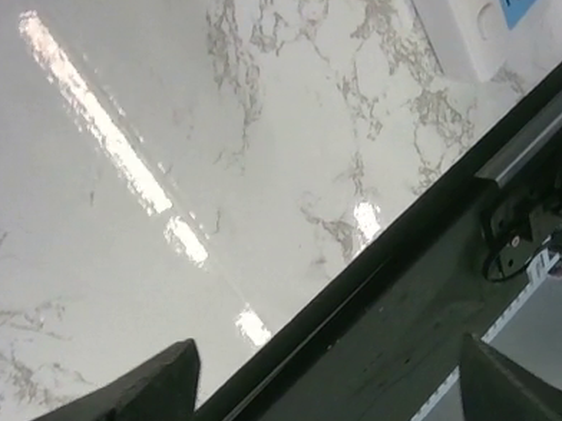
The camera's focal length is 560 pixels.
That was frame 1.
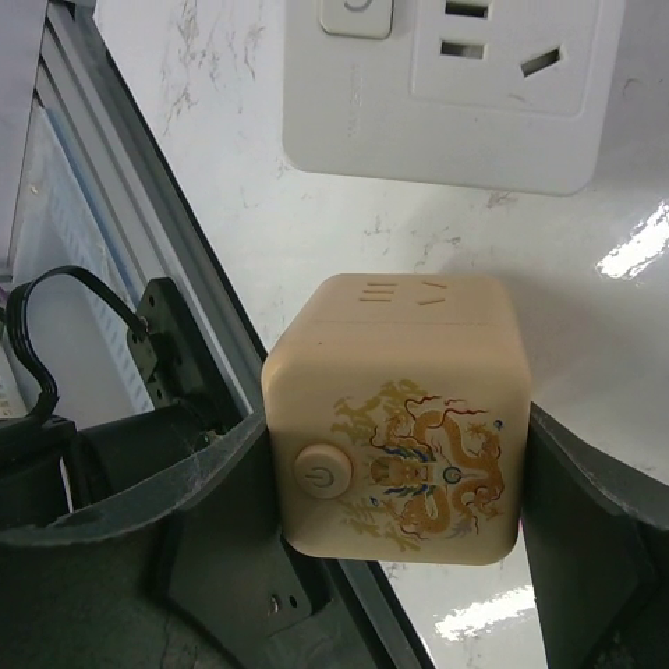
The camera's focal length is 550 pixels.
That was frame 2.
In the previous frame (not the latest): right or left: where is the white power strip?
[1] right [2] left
[1] right
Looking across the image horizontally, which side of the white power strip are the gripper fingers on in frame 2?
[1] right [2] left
[2] left
